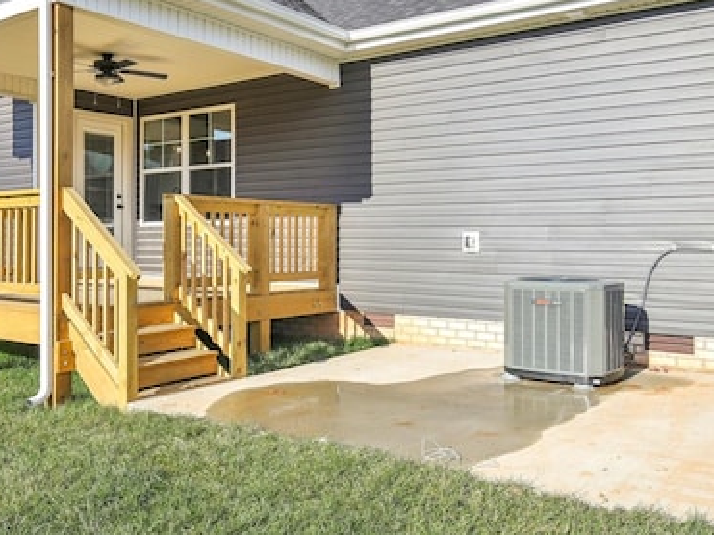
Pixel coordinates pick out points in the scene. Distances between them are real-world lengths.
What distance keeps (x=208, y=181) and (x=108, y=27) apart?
2.98 m

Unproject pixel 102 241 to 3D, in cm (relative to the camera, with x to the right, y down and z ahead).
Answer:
(-164, -17, 456)

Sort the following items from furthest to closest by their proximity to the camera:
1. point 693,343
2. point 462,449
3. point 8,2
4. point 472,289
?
point 472,289 → point 693,343 → point 8,2 → point 462,449

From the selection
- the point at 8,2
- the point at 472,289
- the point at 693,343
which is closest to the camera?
the point at 8,2

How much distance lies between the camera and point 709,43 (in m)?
5.62

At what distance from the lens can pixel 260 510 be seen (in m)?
2.84

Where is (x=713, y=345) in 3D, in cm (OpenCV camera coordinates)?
(271, 58, 574)

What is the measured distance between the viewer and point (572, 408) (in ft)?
15.2

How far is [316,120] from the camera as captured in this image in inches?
302

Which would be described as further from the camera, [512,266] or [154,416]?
[512,266]

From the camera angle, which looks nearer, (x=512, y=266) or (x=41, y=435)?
(x=41, y=435)

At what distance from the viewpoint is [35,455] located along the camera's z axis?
3583mm

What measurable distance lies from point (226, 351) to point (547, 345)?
241 centimetres

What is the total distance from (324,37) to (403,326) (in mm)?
2941

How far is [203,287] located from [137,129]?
14.3 feet

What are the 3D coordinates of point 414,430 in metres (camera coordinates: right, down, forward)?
(0.32, 0.90, 4.12)

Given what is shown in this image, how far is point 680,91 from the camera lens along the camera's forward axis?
5752 mm

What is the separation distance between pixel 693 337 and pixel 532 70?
259 cm

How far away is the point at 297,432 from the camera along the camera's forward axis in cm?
403

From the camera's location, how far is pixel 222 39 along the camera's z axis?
601 centimetres

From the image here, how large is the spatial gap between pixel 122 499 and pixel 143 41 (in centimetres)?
455

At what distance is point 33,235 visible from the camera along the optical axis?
199 inches

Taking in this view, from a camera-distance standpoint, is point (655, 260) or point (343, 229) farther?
point (343, 229)
